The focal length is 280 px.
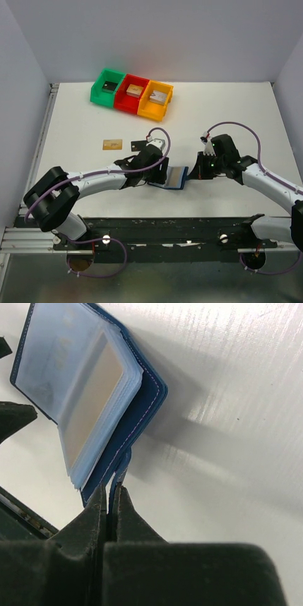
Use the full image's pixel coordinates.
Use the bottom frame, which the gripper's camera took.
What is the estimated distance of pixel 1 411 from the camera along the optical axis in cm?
16.2

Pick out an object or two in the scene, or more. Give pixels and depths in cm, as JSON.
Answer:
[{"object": "holder", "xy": [140, 409], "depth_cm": 14.8}]

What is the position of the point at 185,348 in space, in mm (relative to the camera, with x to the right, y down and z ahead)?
(21, -66, 173)

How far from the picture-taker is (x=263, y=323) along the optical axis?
152 millimetres

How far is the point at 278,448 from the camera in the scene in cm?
16.6

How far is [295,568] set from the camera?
0.598 ft

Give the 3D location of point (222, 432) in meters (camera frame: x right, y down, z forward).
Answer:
(0.044, -0.014, 0.177)

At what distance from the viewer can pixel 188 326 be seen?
16.8cm

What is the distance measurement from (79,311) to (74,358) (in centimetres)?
3.2

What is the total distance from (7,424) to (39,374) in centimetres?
6.8

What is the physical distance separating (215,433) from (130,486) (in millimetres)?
82

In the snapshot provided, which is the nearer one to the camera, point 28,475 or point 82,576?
point 82,576

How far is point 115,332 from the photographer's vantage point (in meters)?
0.177

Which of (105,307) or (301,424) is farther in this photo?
(105,307)

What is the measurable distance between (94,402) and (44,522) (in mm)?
183

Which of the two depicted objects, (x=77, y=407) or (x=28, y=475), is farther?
(x=28, y=475)

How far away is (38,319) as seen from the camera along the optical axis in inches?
8.20

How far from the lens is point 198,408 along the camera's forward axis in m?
0.180
